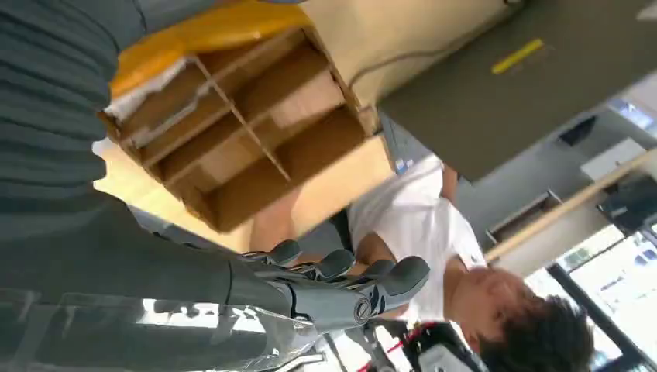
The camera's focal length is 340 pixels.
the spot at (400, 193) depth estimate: 33.6 inches.
